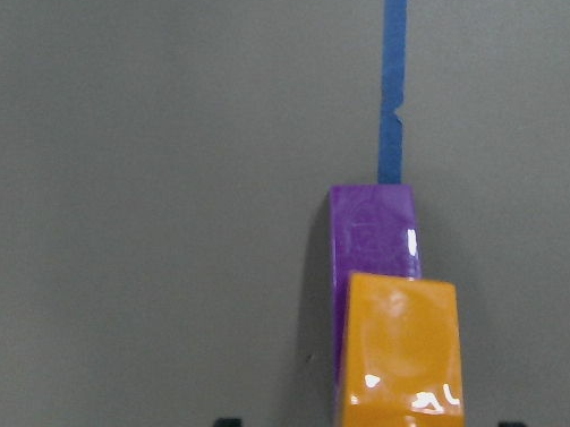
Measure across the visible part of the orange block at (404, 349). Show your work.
True size ≈ 3.4 cm
Opposite edges: (345, 349), (459, 349)
Size in the image = 459 - 345 = 114 px
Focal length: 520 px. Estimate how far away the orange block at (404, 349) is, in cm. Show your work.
Depth = focal length · true size / size in the image = 520 · 3.4 / 114 = 15.5 cm
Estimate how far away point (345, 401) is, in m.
0.15
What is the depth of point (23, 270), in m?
0.21
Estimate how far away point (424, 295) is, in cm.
16.0
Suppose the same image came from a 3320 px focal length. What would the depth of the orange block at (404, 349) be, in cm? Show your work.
Depth = focal length · true size / size in the image = 3320 · 3.4 / 114 = 99.0 cm
